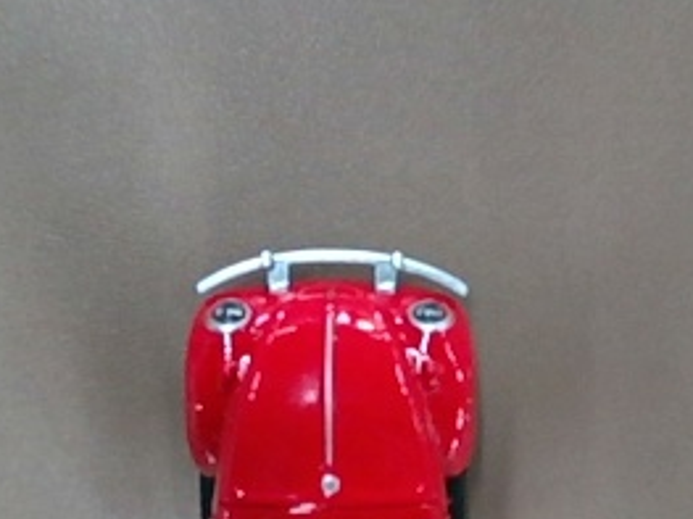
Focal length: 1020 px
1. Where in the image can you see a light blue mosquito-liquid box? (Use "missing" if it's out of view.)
missing
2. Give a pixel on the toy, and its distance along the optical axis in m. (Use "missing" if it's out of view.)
328,464, 0.144 m
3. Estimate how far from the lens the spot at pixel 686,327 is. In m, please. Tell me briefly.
0.175 m, roughly.
